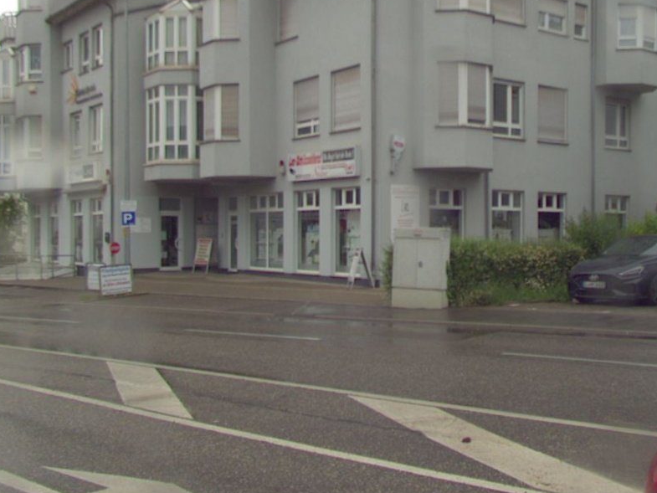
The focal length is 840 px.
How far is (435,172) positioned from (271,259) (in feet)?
22.9

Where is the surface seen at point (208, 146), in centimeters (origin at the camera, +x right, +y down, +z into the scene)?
(-370, -302, 2616)

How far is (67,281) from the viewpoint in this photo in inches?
1212

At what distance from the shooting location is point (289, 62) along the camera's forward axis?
83.5 feet

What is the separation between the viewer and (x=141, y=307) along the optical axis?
65.3 ft

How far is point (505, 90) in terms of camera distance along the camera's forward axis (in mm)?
26427

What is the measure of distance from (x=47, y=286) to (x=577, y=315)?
19.3 meters

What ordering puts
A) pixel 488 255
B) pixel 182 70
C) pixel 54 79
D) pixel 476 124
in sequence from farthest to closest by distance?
pixel 54 79 → pixel 182 70 → pixel 476 124 → pixel 488 255

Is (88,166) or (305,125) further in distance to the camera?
(88,166)

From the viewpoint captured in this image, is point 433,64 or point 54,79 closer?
point 433,64

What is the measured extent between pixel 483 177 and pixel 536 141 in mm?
2629

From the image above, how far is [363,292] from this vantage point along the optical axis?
2150 centimetres

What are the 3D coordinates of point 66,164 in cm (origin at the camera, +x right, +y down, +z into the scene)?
(-1015, -310, 3294)

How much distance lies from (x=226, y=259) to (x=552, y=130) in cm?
1176

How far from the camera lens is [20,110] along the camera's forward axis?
110 ft

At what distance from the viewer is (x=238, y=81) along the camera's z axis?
1011 inches

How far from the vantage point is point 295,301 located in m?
19.4

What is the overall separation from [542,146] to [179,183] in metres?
12.1

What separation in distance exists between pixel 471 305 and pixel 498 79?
1030cm

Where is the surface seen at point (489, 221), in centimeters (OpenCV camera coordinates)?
(469, -71, 2415)

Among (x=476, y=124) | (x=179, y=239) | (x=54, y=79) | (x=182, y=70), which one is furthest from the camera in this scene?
(x=54, y=79)

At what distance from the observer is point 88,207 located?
3102cm
